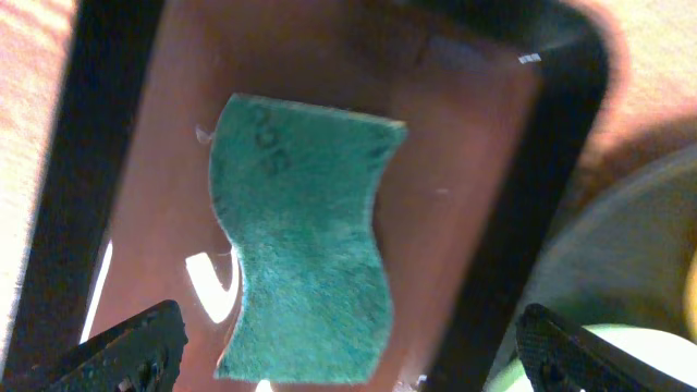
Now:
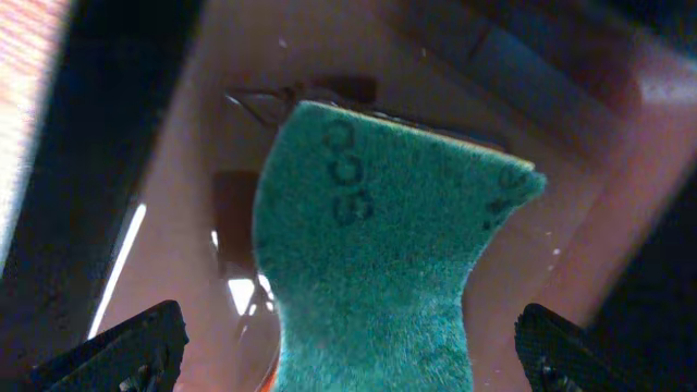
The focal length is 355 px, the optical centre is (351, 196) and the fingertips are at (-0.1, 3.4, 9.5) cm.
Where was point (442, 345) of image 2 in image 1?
[360, 263]
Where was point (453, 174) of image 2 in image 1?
[340, 134]
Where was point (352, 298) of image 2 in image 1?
[284, 228]
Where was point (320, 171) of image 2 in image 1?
[250, 140]
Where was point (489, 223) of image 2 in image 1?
[372, 165]
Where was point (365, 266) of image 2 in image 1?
[290, 203]
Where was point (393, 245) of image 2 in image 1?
[307, 186]
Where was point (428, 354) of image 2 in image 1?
[350, 269]
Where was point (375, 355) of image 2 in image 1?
[308, 271]
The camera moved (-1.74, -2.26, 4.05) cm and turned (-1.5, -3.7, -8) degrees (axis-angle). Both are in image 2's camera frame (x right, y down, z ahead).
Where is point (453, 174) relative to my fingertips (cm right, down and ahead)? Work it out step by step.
Match in image 1: (340, 134)
Lens distortion: small
Corrected for the turn = (340, 134) rotated by (1.5, 3.7, 8) degrees = (372, 125)
Parallax in x = 372 - 453 = -81 px
Pixels from centre = 372 - 351 = 21 px
Depth = (focal length × move right - pixels from centre × move ahead) / parallax = (355 × (-1.74) - 21 × 4.05) / (-81) = (-617.7 - 85.05) / (-81) = -702.75 / (-81) = 8.7 cm
Right of the camera = (x - centre x) × depth / focal length = (453 - 351) × 8.7 / 355 = 2.5 cm
Down from the camera = (y - centre y) × depth / focal length = (174 - 196) × 8.7 / 355 = -0.5 cm
Offset = (right, down, depth) - fingertips = (2.5, -0.5, 8.7) - (-0.1, 3.4, 9.5) = (2.6, -3.9, -0.8) cm
Between the fingers? no
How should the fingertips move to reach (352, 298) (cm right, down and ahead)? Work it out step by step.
Match in image 1: (284, 228)
Lens distortion: small
Corrected for the turn = (284, 228) rotated by (1.5, 3.7, 8) degrees = (304, 210)
Parallax in y = 210 - 298 = -88 px
Pixels from centre = 210 - 196 = 14 px
Depth = (focal length × move down - pixels from centre × move ahead) / parallax = (355 × (-2.26) - 14 × 4.05) / (-88) = (-802.3 - 56.7) / (-88) = -859 / (-88) = 9.8 cm
Right of the camera = (x - centre x) × depth / focal length = (352 - 351) × 9.8 / 355 = 0.0 cm
Down from the camera = (y - centre y) × depth / focal length = (298 - 196) × 9.8 / 355 = 2.8 cm
Offset = (right, down, depth) - fingertips = (0.0, 2.8, 9.8) - (-0.1, 3.4, 9.5) = (0.1, -0.6, 0.3) cm
Between the fingers? yes
